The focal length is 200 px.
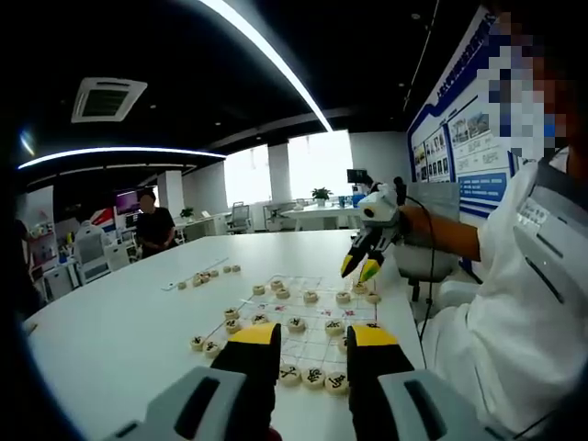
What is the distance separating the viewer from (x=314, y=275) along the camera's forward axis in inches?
18.61

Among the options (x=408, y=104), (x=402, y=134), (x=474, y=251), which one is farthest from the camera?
(x=402, y=134)

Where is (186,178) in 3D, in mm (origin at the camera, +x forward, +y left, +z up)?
(5885, 4492, 2204)

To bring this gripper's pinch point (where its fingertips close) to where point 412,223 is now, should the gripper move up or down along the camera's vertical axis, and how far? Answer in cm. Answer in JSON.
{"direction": "up", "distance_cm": 8.5}

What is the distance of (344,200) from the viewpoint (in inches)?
98.72

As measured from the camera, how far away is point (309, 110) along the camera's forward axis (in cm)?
365.6

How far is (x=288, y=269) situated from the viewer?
20.80 inches

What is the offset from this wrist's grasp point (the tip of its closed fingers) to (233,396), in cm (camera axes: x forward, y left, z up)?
(-8.0, 2.2, -0.1)

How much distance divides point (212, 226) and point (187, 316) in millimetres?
4086

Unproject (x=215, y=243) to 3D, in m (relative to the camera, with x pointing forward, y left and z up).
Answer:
(0.995, 0.516, -0.023)

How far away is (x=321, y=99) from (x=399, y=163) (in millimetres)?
2433

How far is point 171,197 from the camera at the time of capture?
5103mm

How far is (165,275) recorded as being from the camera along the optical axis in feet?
1.772

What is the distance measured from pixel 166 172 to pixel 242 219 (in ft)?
11.723

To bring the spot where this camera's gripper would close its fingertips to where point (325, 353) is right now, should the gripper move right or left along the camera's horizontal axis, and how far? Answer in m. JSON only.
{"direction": "right", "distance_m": 0.024}

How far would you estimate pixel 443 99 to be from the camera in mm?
1679

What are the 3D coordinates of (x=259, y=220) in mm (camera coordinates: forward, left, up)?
(5146, 1325, 482)

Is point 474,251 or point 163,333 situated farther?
point 474,251

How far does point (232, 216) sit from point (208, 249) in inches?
144.89

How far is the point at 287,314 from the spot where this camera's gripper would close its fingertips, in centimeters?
21.0

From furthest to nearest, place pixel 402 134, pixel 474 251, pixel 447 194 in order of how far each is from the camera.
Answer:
1. pixel 402 134
2. pixel 447 194
3. pixel 474 251

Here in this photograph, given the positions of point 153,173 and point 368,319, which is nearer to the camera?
point 368,319

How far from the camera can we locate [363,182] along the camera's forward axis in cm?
431.3

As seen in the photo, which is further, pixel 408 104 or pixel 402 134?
pixel 402 134

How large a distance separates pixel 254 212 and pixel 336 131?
308.2 centimetres

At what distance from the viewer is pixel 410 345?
201mm

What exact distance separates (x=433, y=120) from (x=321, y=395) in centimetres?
353.8
